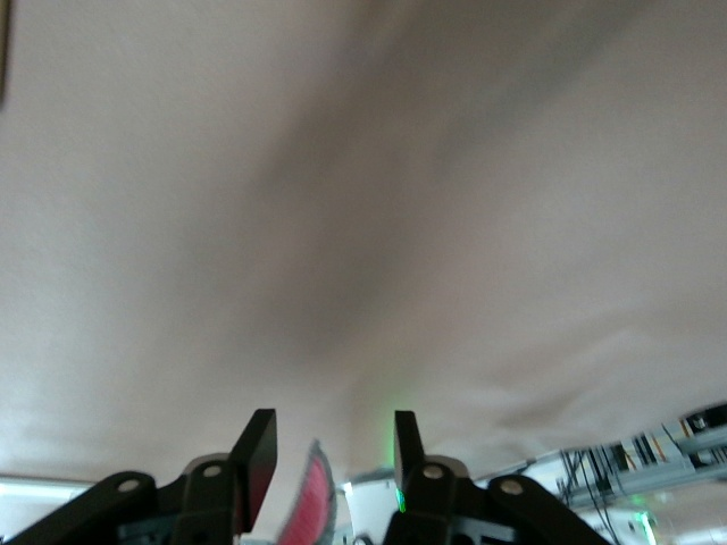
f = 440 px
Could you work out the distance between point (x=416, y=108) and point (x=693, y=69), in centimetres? ~15.1 centimetres
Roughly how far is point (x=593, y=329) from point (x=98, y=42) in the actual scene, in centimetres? ~46.4 centimetres
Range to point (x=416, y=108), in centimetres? ~24.4 centimetres
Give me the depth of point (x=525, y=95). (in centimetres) ~24.2 centimetres
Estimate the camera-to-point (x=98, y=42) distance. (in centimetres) ~20.7 centimetres
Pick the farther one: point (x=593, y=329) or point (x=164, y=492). Point (x=593, y=329)
